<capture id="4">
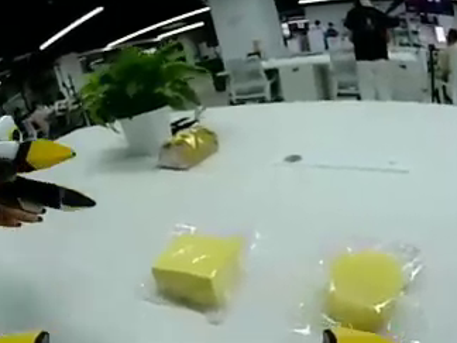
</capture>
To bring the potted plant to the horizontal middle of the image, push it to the right.
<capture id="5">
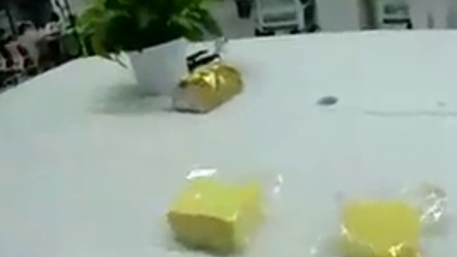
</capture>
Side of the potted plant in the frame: left.
